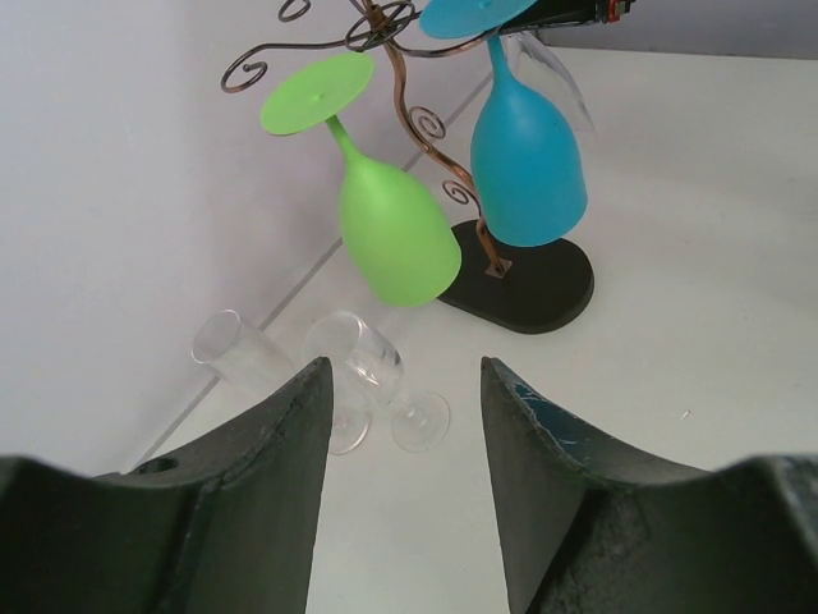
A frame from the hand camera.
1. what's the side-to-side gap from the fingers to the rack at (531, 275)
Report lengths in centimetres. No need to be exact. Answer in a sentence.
I need to move sideways to line up with the rack at (531, 275), and the move is 14 centimetres to the right.
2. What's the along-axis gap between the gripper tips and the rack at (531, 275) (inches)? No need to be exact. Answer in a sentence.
Ignoring sideways offset, the rack at (531, 275) is ahead of the fingertips along the gripper's axis by 12 inches.
